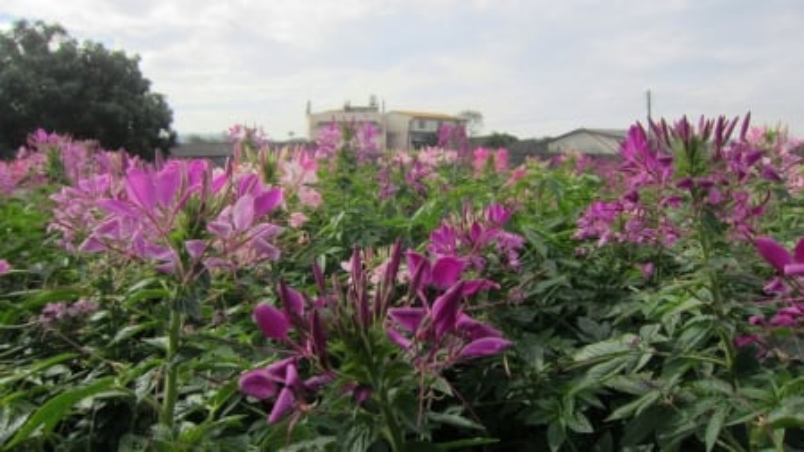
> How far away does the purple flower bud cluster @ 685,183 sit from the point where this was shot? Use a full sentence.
The purple flower bud cluster @ 685,183 sits 0.862 meters from the camera.
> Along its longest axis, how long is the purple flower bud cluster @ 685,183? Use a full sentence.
Taking its longest dimension, the purple flower bud cluster @ 685,183 measures about 0.186 meters.
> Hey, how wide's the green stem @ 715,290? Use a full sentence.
Edge to edge, the green stem @ 715,290 spans 0.009 meters.
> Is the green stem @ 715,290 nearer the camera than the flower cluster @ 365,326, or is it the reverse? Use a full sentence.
From the camera's viewpoint, the closer of the green stem @ 715,290 and the flower cluster @ 365,326 is the flower cluster.
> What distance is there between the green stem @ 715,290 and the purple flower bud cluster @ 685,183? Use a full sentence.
The straight-line distance between the green stem @ 715,290 and the purple flower bud cluster @ 685,183 is 0.090 meters.
